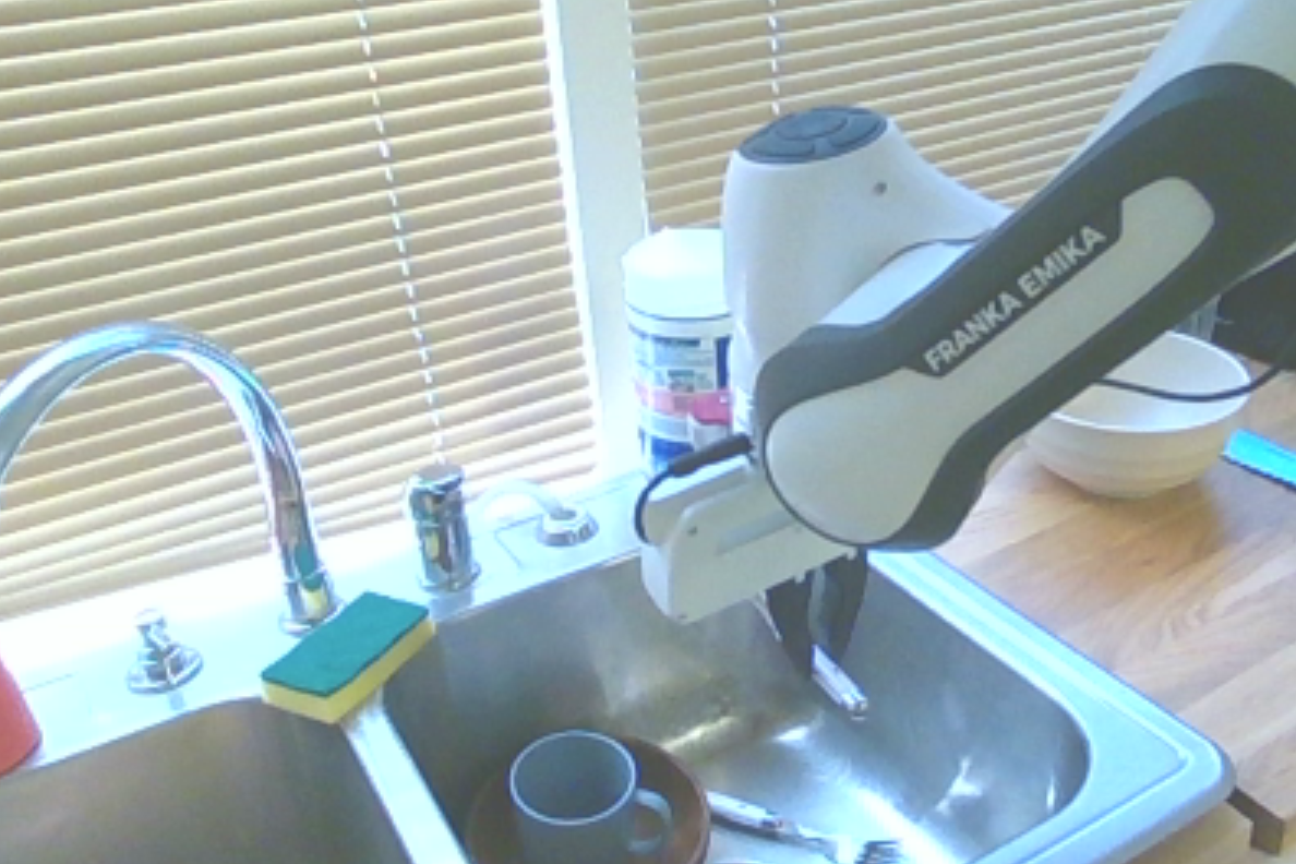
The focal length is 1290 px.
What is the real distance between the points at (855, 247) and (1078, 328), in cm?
15.5
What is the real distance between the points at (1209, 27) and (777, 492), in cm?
33.7
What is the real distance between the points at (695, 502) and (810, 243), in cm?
15.3
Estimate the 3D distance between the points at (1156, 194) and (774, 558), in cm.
34.0
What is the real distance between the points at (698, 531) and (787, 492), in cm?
5.2
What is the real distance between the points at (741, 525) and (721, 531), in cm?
1.2
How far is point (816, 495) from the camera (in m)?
0.516
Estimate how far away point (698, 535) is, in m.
0.651
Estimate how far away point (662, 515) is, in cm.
65.1
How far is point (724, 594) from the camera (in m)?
0.682
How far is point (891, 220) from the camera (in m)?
0.570
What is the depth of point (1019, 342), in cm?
45.2
